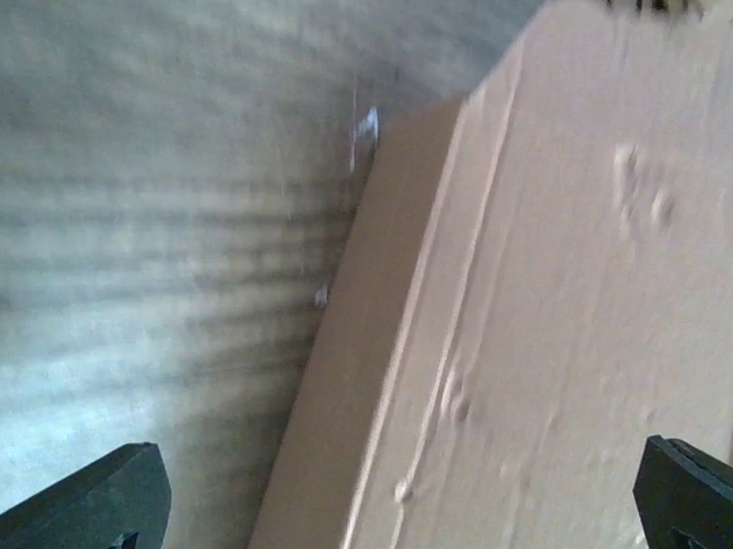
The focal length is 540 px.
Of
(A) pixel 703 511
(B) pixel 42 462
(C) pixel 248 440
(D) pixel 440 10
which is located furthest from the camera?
(D) pixel 440 10

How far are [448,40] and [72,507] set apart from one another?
20.5cm

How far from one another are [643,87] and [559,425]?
9.8cm

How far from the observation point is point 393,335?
0.140 meters

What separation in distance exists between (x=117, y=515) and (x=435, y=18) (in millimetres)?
197

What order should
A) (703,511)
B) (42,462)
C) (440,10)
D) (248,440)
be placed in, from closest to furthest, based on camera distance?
(703,511) → (42,462) → (248,440) → (440,10)

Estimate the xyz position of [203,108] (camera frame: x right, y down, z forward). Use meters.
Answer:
(-0.044, -0.045, 0.146)

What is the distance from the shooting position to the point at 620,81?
0.484 ft

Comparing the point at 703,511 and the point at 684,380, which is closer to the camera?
the point at 703,511

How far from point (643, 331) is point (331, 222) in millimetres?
102

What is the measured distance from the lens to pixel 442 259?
0.140m

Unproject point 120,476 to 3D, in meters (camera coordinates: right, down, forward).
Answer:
(-0.037, 0.031, 0.082)

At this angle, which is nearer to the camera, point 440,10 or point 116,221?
point 116,221

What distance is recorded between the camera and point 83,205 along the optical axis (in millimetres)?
128

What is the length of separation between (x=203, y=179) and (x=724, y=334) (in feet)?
0.475

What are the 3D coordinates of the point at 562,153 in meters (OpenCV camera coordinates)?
(0.054, -0.033, 0.143)

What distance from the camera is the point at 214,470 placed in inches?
6.37

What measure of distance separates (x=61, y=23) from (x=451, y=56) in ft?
0.477

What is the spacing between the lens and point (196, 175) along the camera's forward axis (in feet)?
0.482

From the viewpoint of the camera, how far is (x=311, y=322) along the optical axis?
18.2 cm

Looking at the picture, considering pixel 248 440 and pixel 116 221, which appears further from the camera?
pixel 248 440

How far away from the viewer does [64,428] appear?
131mm

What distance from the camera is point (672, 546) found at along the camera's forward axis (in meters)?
0.080
